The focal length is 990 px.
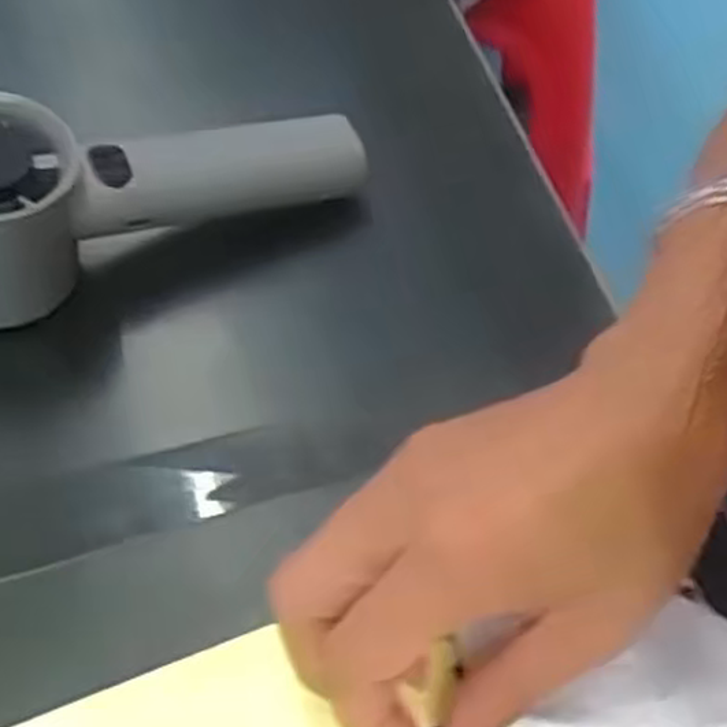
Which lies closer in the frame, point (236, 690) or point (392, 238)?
point (236, 690)

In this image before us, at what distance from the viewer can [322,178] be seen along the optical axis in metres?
0.361

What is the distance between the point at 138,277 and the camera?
0.368 metres

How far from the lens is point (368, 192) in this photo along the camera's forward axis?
1.201ft

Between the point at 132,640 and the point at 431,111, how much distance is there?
1005mm

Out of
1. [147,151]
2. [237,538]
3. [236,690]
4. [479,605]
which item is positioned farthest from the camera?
[147,151]

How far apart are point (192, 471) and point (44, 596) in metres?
0.057

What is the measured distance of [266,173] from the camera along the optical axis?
0.352m

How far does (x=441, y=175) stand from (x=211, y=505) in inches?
5.94

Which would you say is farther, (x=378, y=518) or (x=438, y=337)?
(x=438, y=337)

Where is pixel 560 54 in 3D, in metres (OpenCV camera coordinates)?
(0.201, -0.315, 1.002)

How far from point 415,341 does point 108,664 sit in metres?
0.158

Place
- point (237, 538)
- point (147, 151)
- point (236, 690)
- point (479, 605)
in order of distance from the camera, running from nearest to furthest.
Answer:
point (479, 605), point (236, 690), point (237, 538), point (147, 151)

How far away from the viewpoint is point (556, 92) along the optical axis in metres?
1.046

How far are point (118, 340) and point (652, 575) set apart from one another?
20.8 centimetres

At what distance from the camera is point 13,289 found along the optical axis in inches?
12.56

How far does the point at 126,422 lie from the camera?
0.355 metres

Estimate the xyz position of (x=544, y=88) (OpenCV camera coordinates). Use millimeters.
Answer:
(190, -289, 1033)

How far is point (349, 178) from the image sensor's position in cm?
36.5

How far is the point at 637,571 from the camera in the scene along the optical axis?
0.776 ft

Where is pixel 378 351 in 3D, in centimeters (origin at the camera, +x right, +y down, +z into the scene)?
(0.6, -0.5, 36.7)
